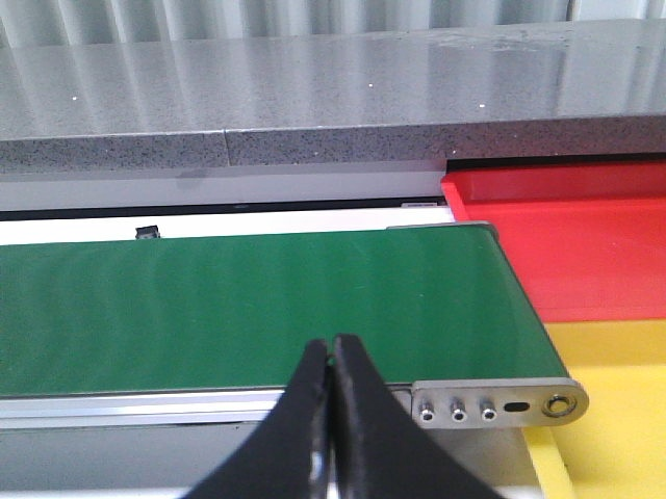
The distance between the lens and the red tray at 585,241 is 47 centimeters.
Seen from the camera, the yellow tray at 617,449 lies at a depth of 28 centimeters.
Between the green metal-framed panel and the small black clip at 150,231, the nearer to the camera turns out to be the green metal-framed panel.
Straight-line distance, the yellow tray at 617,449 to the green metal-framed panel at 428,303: 13 centimeters.
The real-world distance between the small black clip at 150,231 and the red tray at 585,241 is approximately 41 centimeters.
